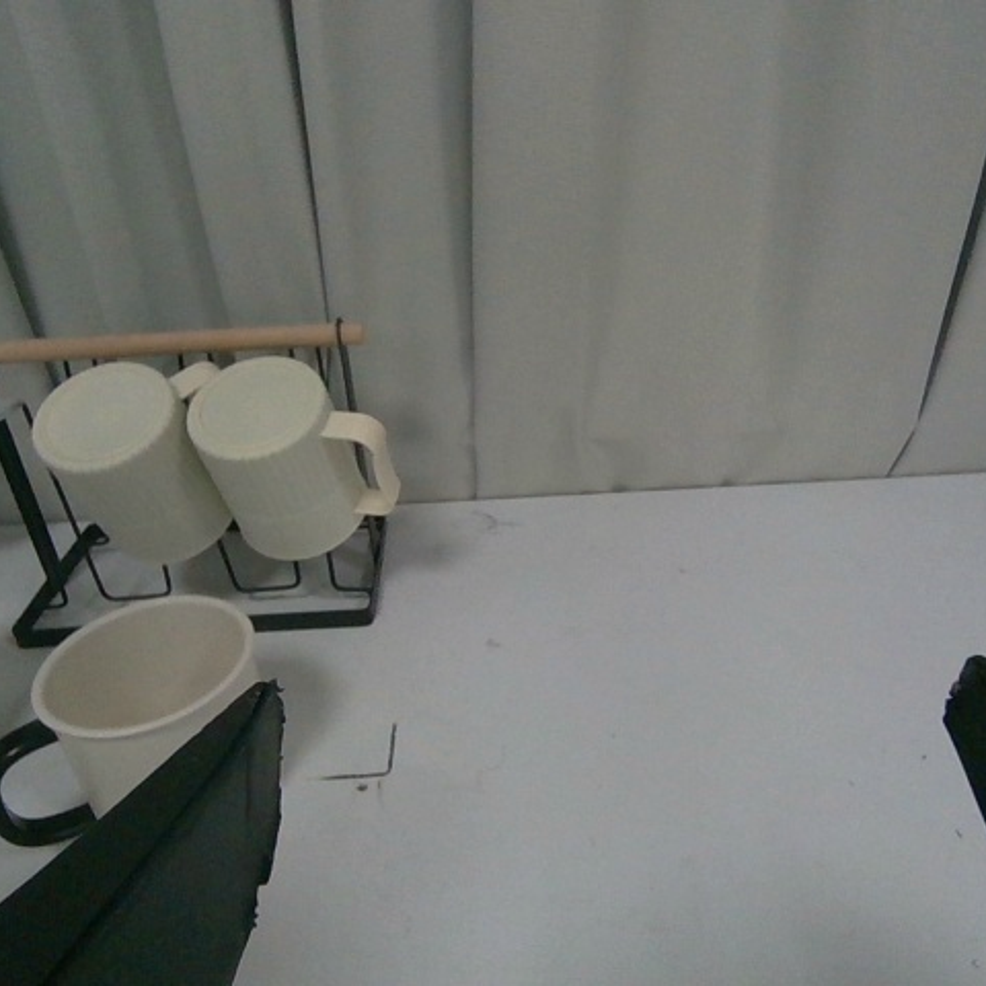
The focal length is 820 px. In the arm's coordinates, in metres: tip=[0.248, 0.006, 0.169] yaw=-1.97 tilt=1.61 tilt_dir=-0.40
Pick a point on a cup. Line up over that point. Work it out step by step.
Cup: pixel (148, 672)
Where the gripper would land: below the image
Offset right in the image ≈ -0.200 m
Offset up in the image ≈ 0.246 m
Image right, in the arm's axes = (cos(yaw), sin(yaw)) = (cos(-1.97), sin(-1.97)) = (-0.389, -0.921)
Image up, in the arm's axes = (-sin(yaw), cos(yaw)) = (0.921, -0.389)
Move = offset right * image right + offset up * image up = -0.200 * (-0.389, -0.921) + 0.246 * (0.921, -0.389) = (0.304, 0.089) m
Target = tip + move = (0.248, 0.006) + (0.304, 0.089) = (0.552, 0.095) m
Length of the move = sqrt(0.304^2 + 0.089^2) = 0.317 m
Lined up before the move (within 0.02 m)? 0.317 >= 0.02, so no
